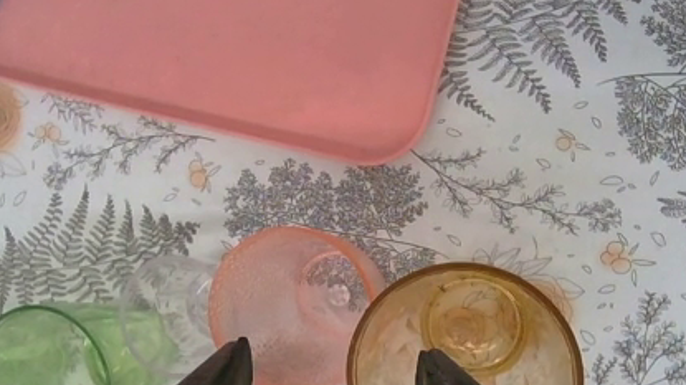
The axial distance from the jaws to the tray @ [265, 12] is 11.0 inches.
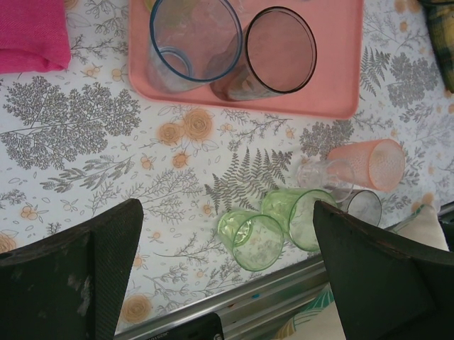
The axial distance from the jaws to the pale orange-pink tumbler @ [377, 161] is 7.3 inches.
